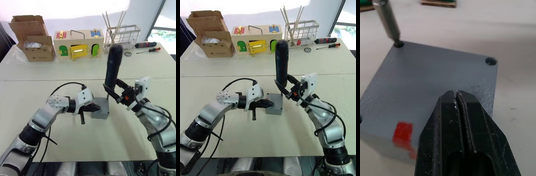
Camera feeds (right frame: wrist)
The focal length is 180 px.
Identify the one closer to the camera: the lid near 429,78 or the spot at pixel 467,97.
the spot at pixel 467,97
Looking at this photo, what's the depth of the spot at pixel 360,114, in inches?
approximately 3.9 in
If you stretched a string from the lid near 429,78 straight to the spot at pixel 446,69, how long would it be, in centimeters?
approximately 1.4 cm
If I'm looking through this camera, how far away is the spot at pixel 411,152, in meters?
approximately 0.102 m
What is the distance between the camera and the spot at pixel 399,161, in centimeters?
approximately 13.6 cm
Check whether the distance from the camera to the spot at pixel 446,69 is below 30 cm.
yes
